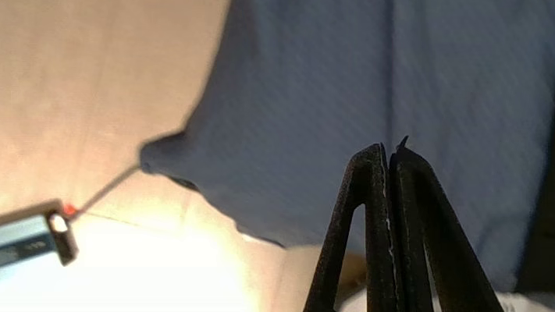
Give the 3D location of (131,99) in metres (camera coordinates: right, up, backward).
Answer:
(-0.264, 0.103, -0.978)

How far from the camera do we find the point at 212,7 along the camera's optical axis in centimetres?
94.2

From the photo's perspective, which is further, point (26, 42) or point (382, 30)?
point (26, 42)

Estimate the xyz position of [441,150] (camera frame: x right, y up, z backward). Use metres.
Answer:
(0.115, 0.004, -0.344)

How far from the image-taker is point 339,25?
34.7cm

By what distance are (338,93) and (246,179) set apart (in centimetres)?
10.1

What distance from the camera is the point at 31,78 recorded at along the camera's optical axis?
3.168 ft

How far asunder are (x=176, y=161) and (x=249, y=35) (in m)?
0.123

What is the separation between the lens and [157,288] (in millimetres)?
940

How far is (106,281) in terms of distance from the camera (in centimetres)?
93.9

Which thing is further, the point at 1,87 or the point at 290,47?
the point at 1,87

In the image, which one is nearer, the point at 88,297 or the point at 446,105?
the point at 446,105

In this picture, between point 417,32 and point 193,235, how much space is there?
0.676 metres

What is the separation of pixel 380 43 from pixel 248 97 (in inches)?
4.03

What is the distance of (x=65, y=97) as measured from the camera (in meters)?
0.975

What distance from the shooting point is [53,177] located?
100.7 cm

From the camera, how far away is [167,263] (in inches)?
36.75

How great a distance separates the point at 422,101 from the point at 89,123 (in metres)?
0.785

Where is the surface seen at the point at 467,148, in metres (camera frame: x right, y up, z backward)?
(0.135, 0.006, -0.346)

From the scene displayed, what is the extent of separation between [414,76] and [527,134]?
9.6cm

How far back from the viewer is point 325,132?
0.359 m
